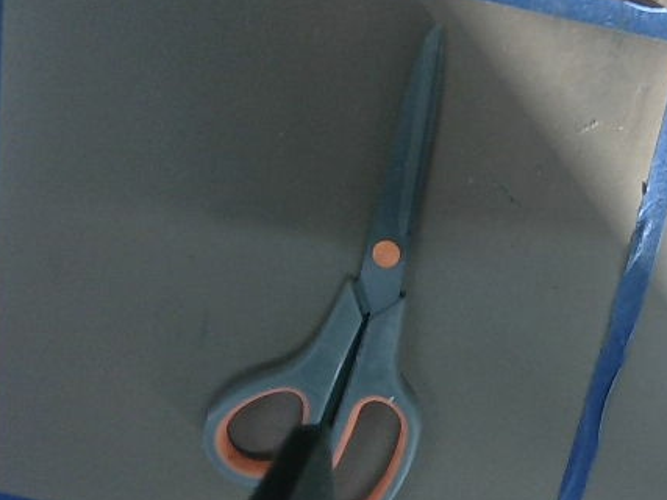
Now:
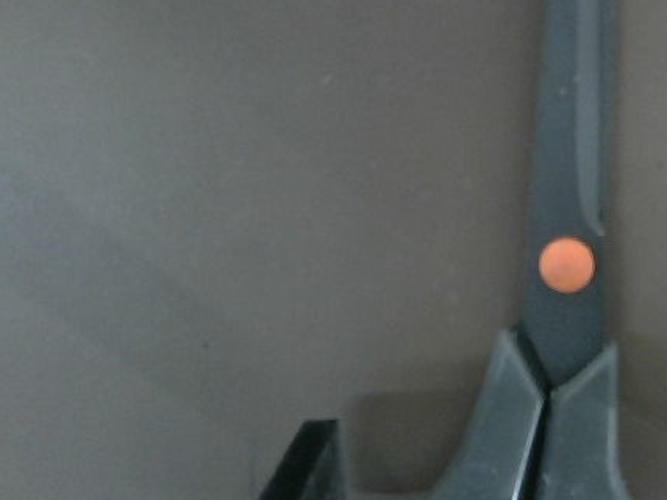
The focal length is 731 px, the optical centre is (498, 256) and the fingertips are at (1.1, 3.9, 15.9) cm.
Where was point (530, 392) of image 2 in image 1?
[357, 313]
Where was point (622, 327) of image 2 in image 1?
[411, 291]
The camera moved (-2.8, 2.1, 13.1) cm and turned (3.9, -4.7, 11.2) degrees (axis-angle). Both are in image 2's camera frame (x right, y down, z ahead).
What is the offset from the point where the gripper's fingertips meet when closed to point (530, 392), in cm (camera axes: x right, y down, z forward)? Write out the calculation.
In image 1: (357, 313)
Lens distortion: small
With the camera's turn undone = (357, 313) rotated by (-3.9, 4.7, -11.2) degrees = (436, 383)
Disparity in x = 436 - 530 = -94 px
Pixels from centre = 436 - 498 = -62 px
Depth = (focal length * move right - pixels from centre * move ahead) / disparity = (731 * (-2.8) - (-62) * 13.1) / (-94) = (-2046.8 - (-812.2)) / (-94) = -1234.6 / (-94) = 13.1 cm
Right of the camera = (x - centre x) * depth / focal length = (530 - 498) * 13.1 / 731 = 0.6 cm
Down from the camera = (y - centre y) * depth / focal length = (392 - 256) * 13.1 / 731 = 2.4 cm
Offset = (right, down, depth) - fingertips = (0.6, 2.4, 13.1) - (1.1, 3.9, 15.9) = (-0.5, -1.5, -2.8) cm
Would the fingertips close on that exact spot? no
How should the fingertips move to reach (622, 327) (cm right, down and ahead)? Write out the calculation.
In image 1: (411, 291)
Lens distortion: small
With the camera's turn undone = (411, 291) rotated by (-3.9, 4.7, -11.2) degrees = (484, 351)
Disparity in x = 484 - 622 = -138 px
Pixels from centre = 484 - 498 = -14 px
Depth = (focal length * move right - pixels from centre * move ahead) / disparity = (731 * (-2.8) - (-14) * 13.1) / (-138) = (-2046.8 - (-183.4)) / (-138) = -1863.4 / (-138) = 13.5 cm
Right of the camera = (x - centre x) * depth / focal length = (622 - 498) * 13.5 / 731 = 2.3 cm
Down from the camera = (y - centre y) * depth / focal length = (327 - 256) * 13.5 / 731 = 1.3 cm
Offset = (right, down, depth) - fingertips = (2.3, 1.3, 13.5) - (1.1, 3.9, 15.9) = (1.2, -2.6, -2.4) cm
Would the fingertips close on that exact spot? no
